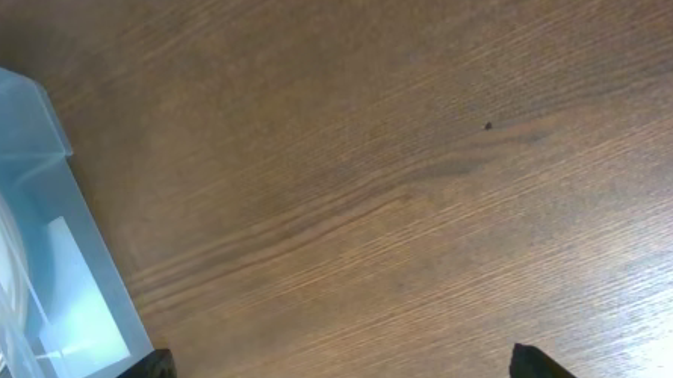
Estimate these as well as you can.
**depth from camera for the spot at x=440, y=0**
Approx. 33.2 centimetres.

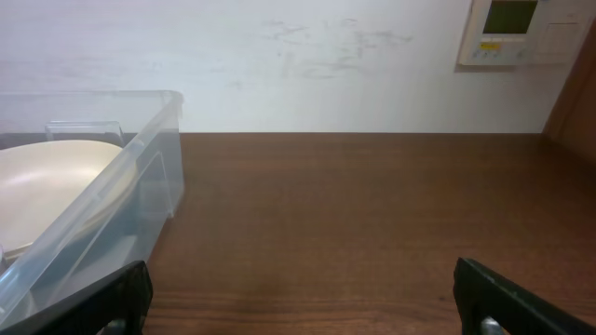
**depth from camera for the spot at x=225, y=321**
Approx. 26.0 centimetres.

